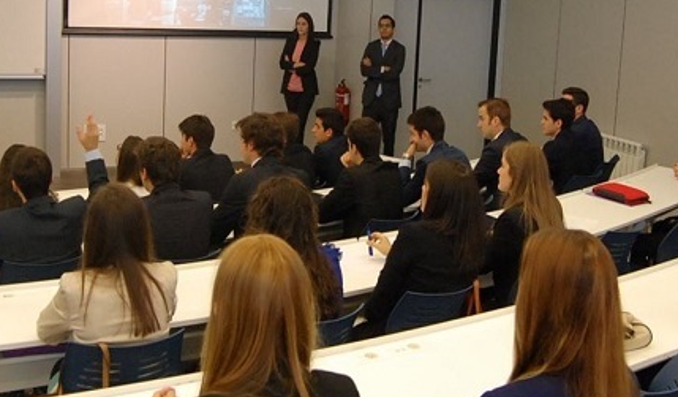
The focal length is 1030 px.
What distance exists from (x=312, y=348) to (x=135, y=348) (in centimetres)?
122

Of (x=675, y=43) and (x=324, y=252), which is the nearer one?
(x=324, y=252)

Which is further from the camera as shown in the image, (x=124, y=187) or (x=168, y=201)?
(x=168, y=201)

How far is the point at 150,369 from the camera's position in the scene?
334cm

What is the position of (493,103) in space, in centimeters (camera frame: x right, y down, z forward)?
(103, -63, 684)

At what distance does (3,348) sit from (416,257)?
153cm

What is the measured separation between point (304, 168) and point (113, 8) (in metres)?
4.23

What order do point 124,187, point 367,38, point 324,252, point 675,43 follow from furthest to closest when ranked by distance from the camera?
point 367,38, point 675,43, point 324,252, point 124,187

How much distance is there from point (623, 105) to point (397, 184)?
15.9 ft

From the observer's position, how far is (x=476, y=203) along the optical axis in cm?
407

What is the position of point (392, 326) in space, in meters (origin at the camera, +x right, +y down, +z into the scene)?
(0.20, 0.49, 3.92)

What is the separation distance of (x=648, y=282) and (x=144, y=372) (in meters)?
2.12

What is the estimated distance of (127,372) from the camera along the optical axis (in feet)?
10.8

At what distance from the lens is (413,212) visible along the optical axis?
20.6 feet

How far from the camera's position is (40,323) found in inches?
130

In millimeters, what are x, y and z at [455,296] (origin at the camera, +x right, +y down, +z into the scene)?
(449, 376, 3952)

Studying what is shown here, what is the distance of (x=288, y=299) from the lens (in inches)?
84.0

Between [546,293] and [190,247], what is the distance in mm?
2610

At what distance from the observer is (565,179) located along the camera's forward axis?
23.1 feet

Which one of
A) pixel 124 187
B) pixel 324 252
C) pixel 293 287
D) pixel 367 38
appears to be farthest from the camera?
pixel 367 38

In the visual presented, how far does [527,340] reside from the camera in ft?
7.42

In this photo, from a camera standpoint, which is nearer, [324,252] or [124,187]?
[124,187]

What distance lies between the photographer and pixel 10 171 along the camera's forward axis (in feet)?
14.2
